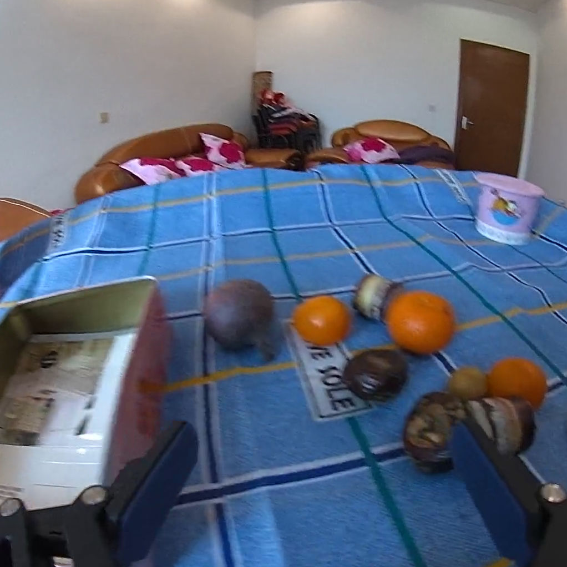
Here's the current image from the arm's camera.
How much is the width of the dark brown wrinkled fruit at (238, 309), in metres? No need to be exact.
0.05 metres
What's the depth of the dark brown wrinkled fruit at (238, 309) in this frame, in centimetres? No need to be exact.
21 centimetres
